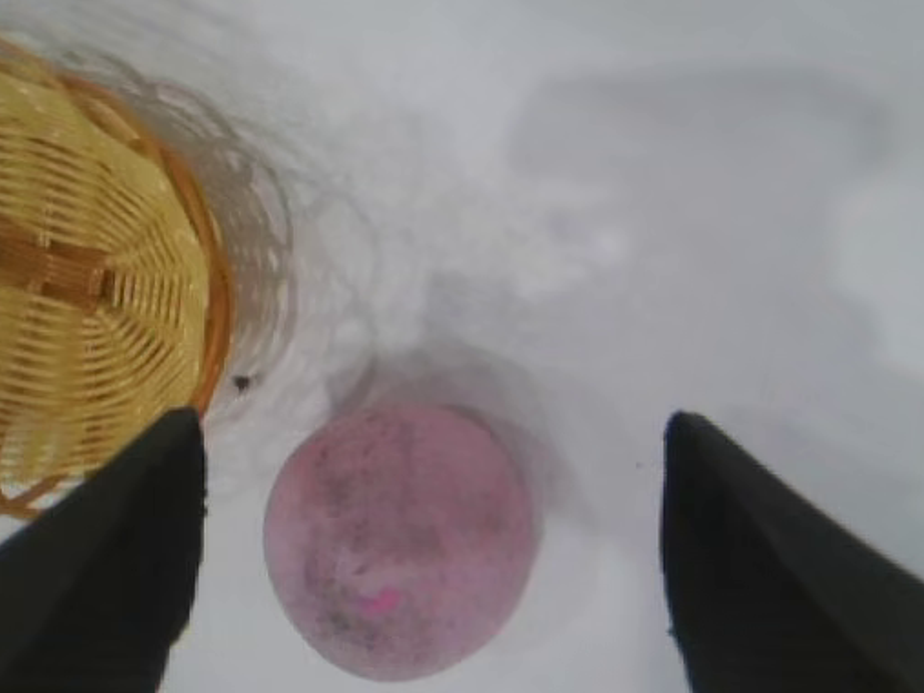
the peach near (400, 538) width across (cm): 6.4
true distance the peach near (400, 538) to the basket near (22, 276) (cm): 13.6
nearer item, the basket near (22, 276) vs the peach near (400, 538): peach
